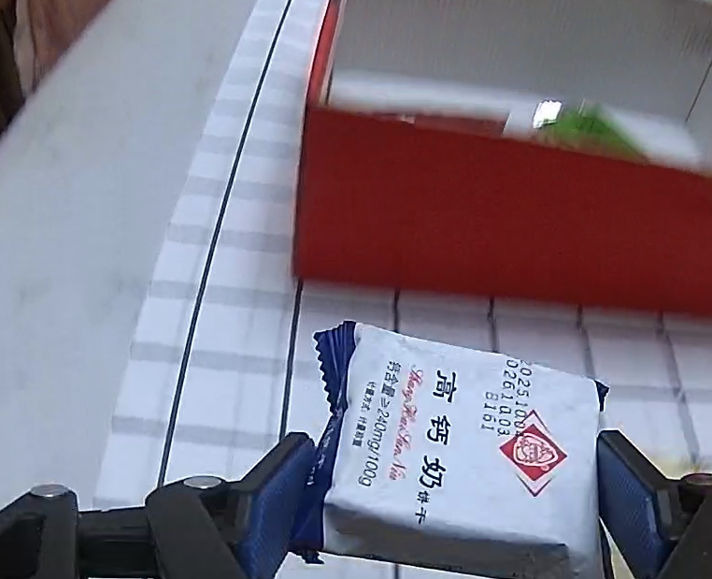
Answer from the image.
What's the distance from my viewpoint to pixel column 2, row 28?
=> About 25.0 in
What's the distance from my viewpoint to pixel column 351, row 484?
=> About 5.1 in
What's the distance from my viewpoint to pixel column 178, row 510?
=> About 3.7 in
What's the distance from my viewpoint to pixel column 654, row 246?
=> About 12.2 in
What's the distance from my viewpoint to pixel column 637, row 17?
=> About 17.1 in
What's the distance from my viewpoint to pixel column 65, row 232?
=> About 14.1 in
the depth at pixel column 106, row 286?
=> About 13.2 in
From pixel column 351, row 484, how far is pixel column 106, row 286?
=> About 9.6 in
